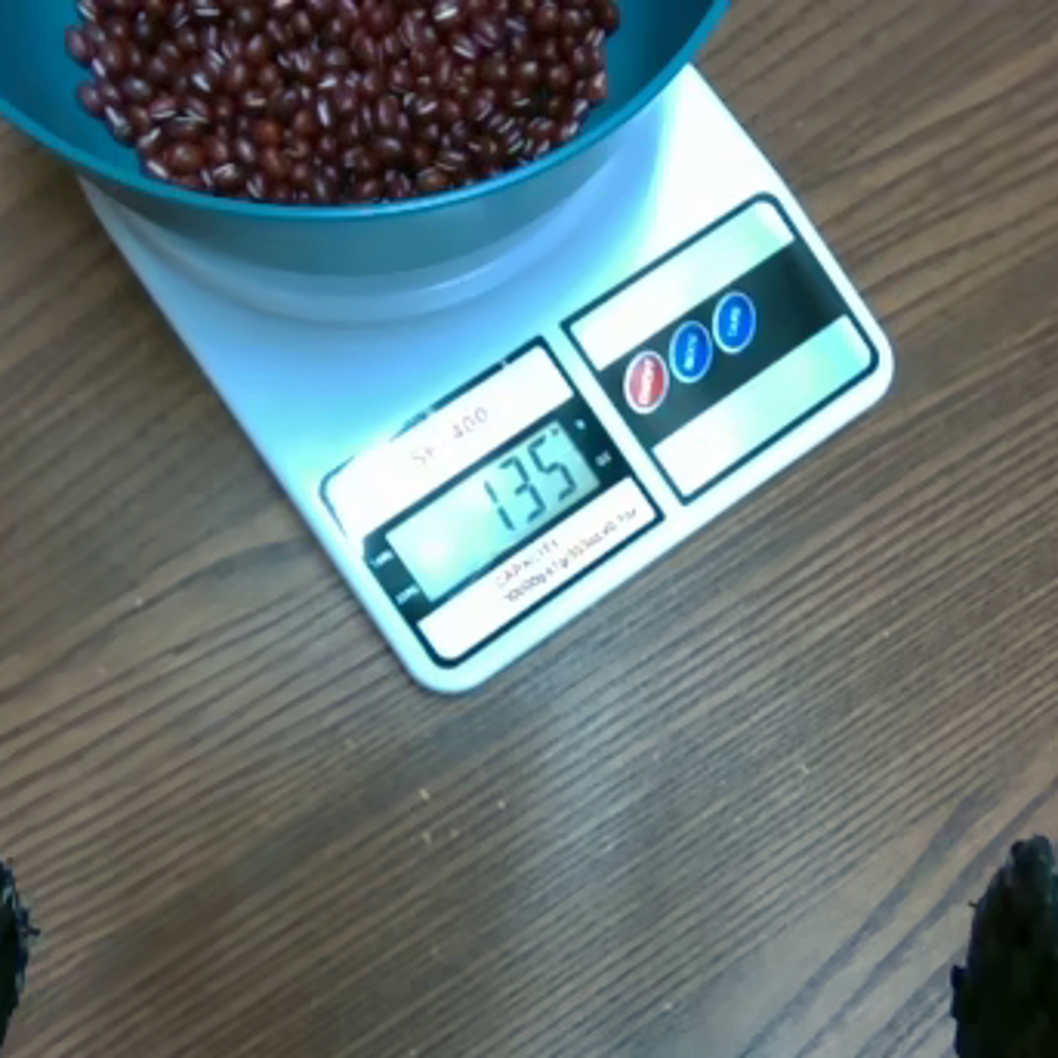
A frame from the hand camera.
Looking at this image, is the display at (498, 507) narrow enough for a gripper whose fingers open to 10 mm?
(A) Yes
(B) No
B
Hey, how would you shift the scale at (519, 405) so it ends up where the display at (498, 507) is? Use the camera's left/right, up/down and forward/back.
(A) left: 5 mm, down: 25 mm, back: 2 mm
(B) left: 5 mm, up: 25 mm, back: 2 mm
A
